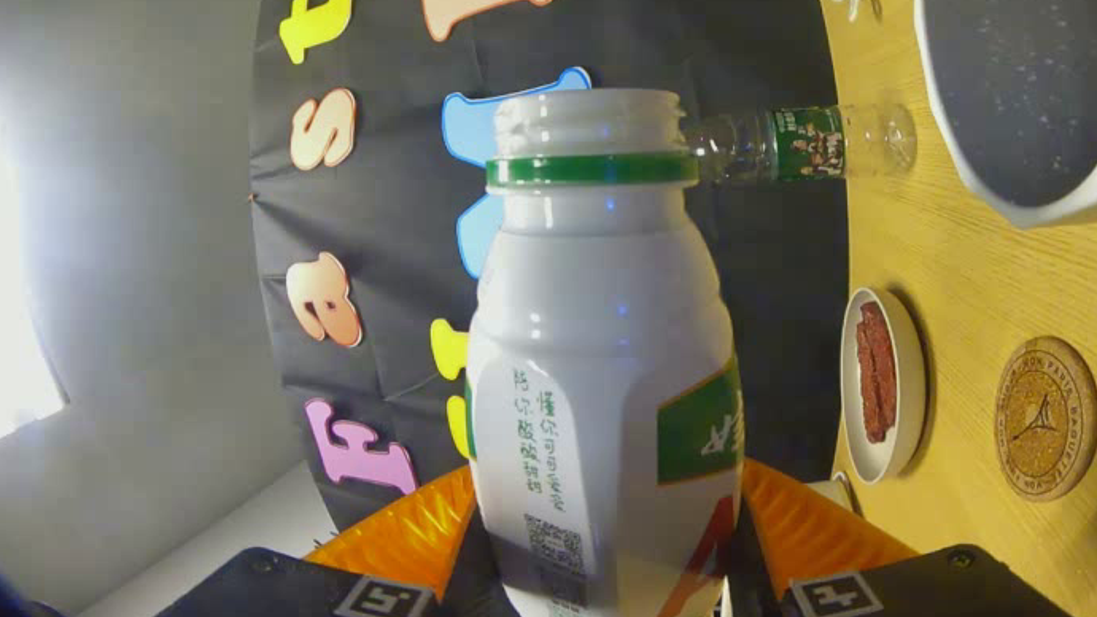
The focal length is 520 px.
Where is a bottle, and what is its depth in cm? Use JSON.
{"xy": [608, 407], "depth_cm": 8.0}
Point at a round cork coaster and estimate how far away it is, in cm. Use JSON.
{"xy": [1045, 407], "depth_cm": 15.9}
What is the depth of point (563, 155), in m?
0.084
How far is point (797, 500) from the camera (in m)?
0.103
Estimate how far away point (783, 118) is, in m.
0.373
